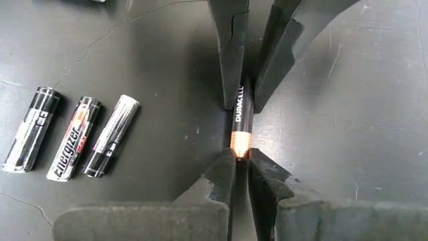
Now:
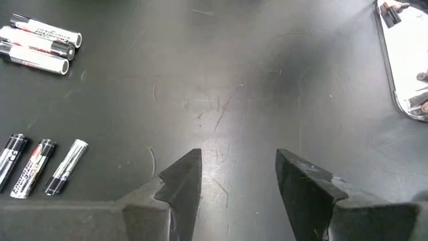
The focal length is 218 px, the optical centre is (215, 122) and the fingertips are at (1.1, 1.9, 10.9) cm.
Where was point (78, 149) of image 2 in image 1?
[125, 110]
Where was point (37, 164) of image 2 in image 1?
[83, 134]
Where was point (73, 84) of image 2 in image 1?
[116, 17]
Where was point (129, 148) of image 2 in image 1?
[197, 109]
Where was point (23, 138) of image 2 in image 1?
[53, 94]
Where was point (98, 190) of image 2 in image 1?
[157, 171]
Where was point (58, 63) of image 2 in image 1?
out of view
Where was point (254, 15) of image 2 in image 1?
out of view
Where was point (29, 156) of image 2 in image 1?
[68, 121]
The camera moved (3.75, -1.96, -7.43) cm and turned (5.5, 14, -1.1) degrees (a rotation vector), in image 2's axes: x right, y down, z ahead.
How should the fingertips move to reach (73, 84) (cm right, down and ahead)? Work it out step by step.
Match in image 1: (116, 17)
Lens distortion: small
Without the rotation = (116, 17) rotated by (-5.5, -14, 1.1) degrees = (51, 25)
Parallax in y = 25 - 84 = -59 px
Pixels from centre = 25 - 122 = -97 px
Depth = (focal length * move down - pixels from centre * move ahead) / parallax = (218 * (-1.96) - (-97) * (-7.43)) / (-59) = (-427.28 - 720.71) / (-59) = -1147.99 / (-59) = 19.5 cm
Right of the camera ~ -12.9 cm
Down from the camera ~ -3.5 cm
From the fingertips = (right, down, depth) - fingertips = (-12.9, -3.5, 19.5) - (1.1, 1.9, 10.9) = (-14.0, -5.4, 8.6) cm
Is that point where the fingertips would close? no
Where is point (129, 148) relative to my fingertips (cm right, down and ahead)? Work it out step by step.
Match in image 1: (197, 109)
Lens distortion: small
Without the rotation = (197, 109) rotated by (-5.5, -14, 1.1) degrees = (141, 129)
Parallax in y = 129 - 148 = -19 px
Pixels from centre = 129 - 122 = 7 px
Depth = (focal length * move down - pixels from centre * move ahead) / parallax = (218 * (-1.96) - 7 * (-7.43)) / (-19) = (-427.28 - (-52.01)) / (-19) = -375.27 / (-19) = 19.8 cm
Right of the camera = (x - centre x) * depth / focal length = (129 - 215) * 19.8 / 218 = -7.8 cm
Down from the camera = (y - centre y) * depth / focal length = (148 - 122) * 19.8 / 218 = 2.4 cm
From the fingertips = (right, down, depth) - fingertips = (-7.8, 2.4, 19.8) - (1.1, 1.9, 10.9) = (-8.9, 0.5, 8.9) cm
Is that point where the fingertips would close? no
